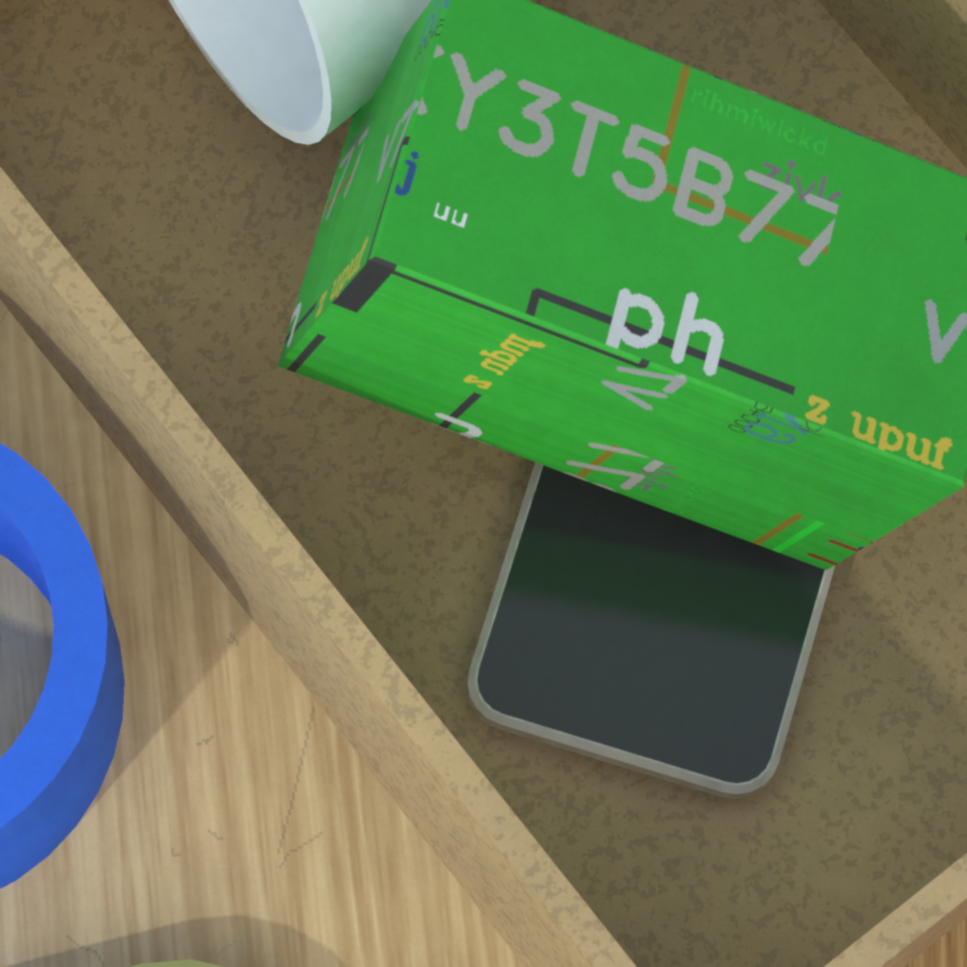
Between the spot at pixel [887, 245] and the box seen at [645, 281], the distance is 2.1in.
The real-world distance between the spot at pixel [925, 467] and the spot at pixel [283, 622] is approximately 5.4in.
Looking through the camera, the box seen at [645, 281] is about 25.7in away.
